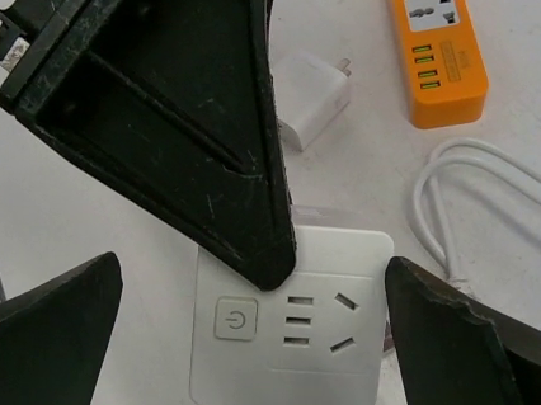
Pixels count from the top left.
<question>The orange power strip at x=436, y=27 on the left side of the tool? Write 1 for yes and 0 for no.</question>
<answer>0</answer>
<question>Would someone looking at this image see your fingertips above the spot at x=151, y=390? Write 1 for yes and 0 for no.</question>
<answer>1</answer>
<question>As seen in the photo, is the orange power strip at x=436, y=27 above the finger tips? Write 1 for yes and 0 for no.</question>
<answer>1</answer>
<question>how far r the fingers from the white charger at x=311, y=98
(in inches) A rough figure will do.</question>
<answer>~9 in</answer>
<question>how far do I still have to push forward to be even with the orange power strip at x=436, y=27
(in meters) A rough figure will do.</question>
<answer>~0.24 m</answer>
